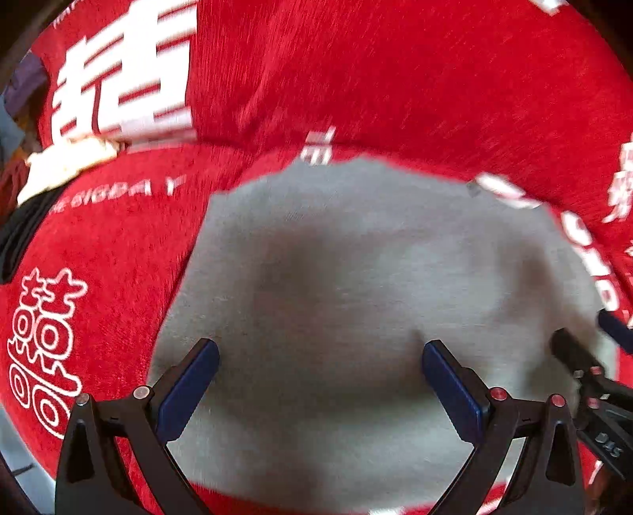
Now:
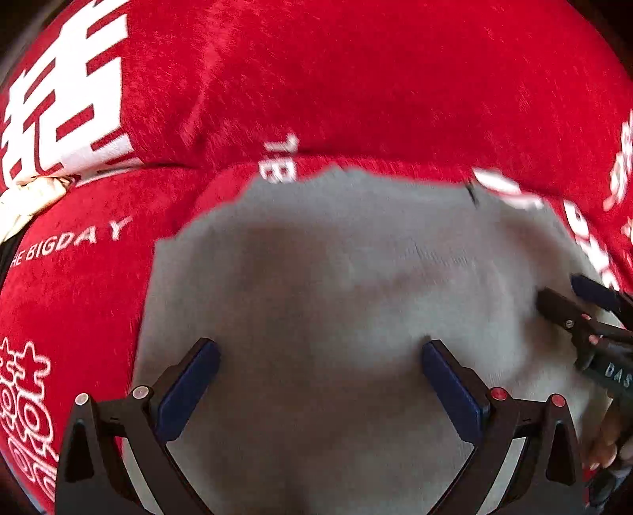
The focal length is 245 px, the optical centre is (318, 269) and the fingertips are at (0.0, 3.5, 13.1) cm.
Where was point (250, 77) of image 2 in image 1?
[302, 79]
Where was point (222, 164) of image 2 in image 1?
[269, 146]
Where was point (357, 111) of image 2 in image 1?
[384, 117]
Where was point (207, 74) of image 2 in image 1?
[266, 72]
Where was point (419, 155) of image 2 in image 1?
[433, 155]
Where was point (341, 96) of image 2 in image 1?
[372, 104]
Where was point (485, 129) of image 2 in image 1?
[492, 138]
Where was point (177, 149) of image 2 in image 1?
[230, 130]
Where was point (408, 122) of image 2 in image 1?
[424, 128]
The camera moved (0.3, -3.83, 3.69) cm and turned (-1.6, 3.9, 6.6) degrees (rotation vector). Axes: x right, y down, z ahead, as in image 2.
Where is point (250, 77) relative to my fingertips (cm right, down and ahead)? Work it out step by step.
In image 1: (302, 79)
Lens distortion: too large to triangulate
Depth ~ 13.9 cm
Right of the camera ~ -5.2 cm
Down from the camera ~ -14.7 cm
Offset = (right, down, depth) - fingertips = (-5.2, -14.7, 13.9) - (0.0, 3.5, 13.1) = (-5.2, -18.2, 0.8) cm
Is that point where the fingertips would close? no
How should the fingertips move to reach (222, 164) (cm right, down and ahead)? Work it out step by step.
In image 1: (269, 146)
Lens distortion: too large to triangulate
Depth ~ 21.2 cm
Right of the camera ~ -9.5 cm
Down from the camera ~ -10.4 cm
Offset = (right, down, depth) - fingertips = (-9.5, -10.4, 21.2) - (0.0, 3.5, 13.1) = (-9.5, -13.9, 8.1) cm
Is that point where the fingertips would close? no
